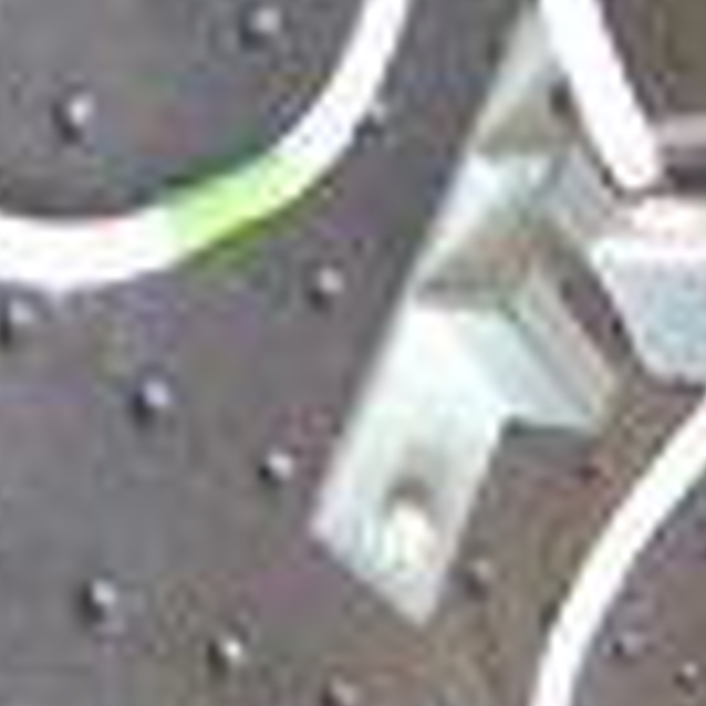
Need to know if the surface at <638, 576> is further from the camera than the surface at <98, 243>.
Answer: Yes
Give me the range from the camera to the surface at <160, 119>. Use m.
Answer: 0.167 metres
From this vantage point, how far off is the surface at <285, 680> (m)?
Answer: 0.186 metres
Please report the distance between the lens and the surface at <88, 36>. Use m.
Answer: 0.159 metres
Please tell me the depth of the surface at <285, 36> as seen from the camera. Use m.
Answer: 0.179 metres
